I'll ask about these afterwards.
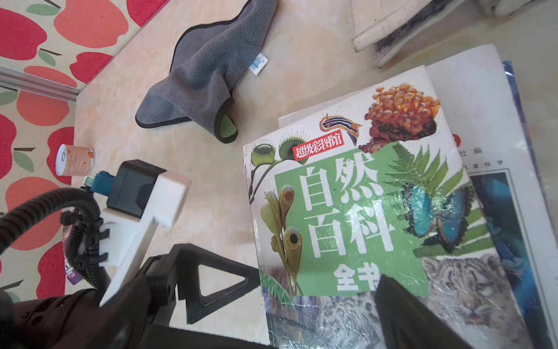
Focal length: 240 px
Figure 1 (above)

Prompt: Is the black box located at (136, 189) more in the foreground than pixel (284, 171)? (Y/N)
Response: Y

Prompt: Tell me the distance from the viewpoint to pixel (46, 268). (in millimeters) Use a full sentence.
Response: In camera coordinates, pixel (46, 268) has a depth of 650 millimetres.

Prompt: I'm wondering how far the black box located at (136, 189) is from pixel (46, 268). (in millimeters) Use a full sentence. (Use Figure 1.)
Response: Pixel (46, 268) and the black box located at (136, 189) are 800 millimetres apart.

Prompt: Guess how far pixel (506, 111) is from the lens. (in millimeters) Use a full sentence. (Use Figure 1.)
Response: Pixel (506, 111) appears at a camera distance of 173 millimetres.

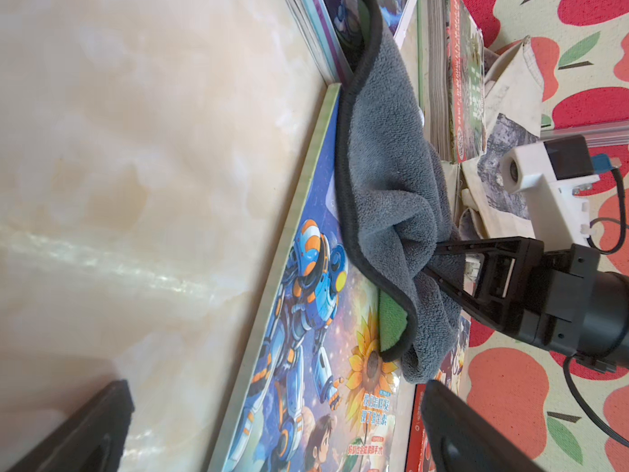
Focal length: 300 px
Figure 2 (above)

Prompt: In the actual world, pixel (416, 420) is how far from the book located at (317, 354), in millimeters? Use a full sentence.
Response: The segment joining pixel (416, 420) and the book located at (317, 354) has a length of 242 millimetres.

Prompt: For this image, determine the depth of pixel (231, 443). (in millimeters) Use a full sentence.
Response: The photo places pixel (231, 443) at a depth of 122 millimetres.

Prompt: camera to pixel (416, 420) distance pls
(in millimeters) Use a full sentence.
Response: From the viewpoint of this photo, pixel (416, 420) is 353 millimetres away.

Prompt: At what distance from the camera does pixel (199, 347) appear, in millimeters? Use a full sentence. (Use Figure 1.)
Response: The range from the camera to pixel (199, 347) is 119 millimetres.

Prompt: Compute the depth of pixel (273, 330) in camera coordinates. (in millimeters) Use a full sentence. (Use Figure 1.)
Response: From the lens, pixel (273, 330) is about 212 millimetres away.

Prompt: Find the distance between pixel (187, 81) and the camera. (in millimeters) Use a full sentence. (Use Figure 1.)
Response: In camera coordinates, pixel (187, 81) has a depth of 373 millimetres.

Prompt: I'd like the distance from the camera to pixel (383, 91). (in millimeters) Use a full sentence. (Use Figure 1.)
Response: The camera is separated from pixel (383, 91) by 189 millimetres.

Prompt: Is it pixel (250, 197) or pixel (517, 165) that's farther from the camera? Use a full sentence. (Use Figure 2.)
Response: Of pixel (250, 197) and pixel (517, 165), the more remote from the camera is pixel (517, 165).

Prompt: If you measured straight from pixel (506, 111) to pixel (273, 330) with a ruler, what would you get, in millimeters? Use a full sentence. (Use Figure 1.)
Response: The straight-line distance between pixel (506, 111) and pixel (273, 330) is 227 millimetres.

